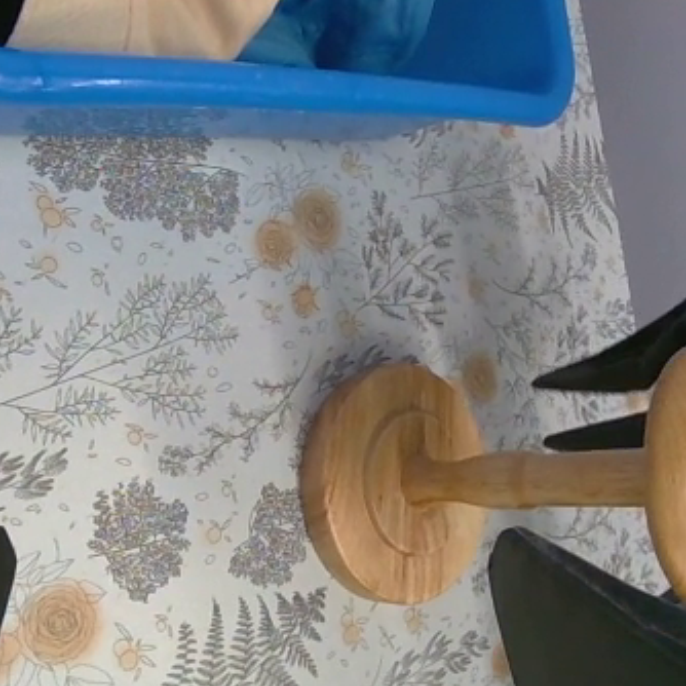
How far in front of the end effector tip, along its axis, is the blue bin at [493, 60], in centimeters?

About 40.4 centimeters

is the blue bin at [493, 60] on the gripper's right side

Yes

